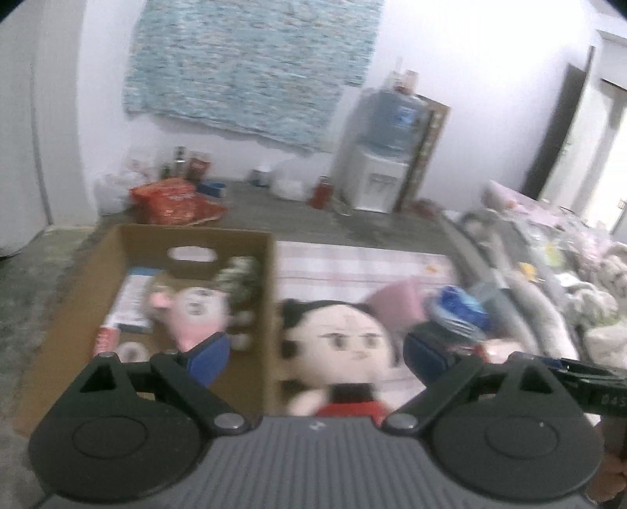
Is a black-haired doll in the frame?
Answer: Yes.
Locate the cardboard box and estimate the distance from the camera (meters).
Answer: column 271, row 314, 0.35 meters
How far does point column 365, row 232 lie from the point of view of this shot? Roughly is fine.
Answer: 1.63 meters.
